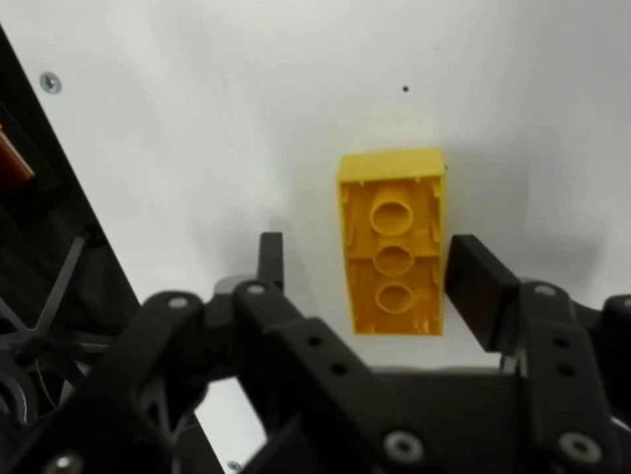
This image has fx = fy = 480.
- Range to the point at column 528, row 53?
- 0.144 meters
- From where this photo was taken, how far away is the point at column 48, row 234?
- 1.228 meters
- what depth is the point at column 420, row 344 at
- 0.200 meters
- How far is the point at column 55, row 85 from where the picture was taken?
- 0.166 meters
- Say the depth of the point at column 306, row 55.
- 0.151 meters
- Estimate the camera's range to the point at column 544, row 95.
- 0.149 meters
- how far is it the point at column 306, row 55 to the point at column 48, row 234
- 1.288 meters
